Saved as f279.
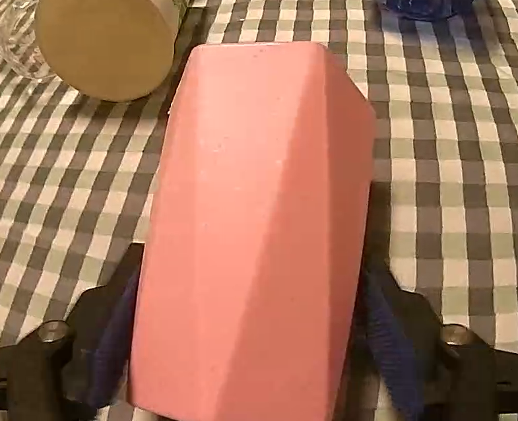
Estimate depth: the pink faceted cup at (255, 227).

Roughly 0.085 meters

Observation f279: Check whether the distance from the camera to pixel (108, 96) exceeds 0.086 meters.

Yes

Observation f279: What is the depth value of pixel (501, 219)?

Roughly 0.132 meters

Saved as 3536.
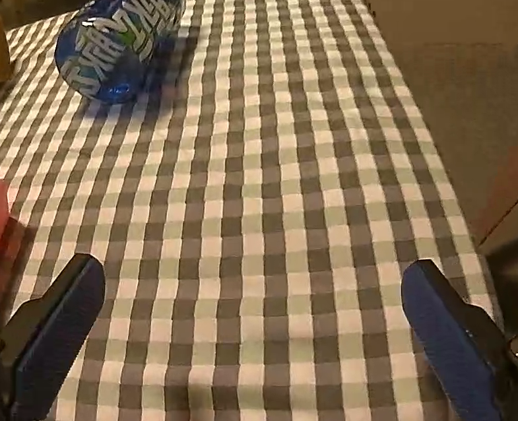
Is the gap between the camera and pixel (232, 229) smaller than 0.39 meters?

Yes

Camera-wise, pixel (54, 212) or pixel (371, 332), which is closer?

Pixel (371, 332)

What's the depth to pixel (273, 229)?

Roughly 0.185 meters

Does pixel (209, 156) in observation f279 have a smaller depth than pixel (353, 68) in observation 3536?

Yes

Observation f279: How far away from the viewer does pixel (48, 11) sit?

Roughly 0.149 meters

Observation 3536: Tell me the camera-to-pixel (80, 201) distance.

Roughly 0.209 meters

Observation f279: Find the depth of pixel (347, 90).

Roughly 0.107 meters

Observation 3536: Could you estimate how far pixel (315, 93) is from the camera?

Roughly 0.239 meters

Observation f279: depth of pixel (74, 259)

Roughly 0.152 meters

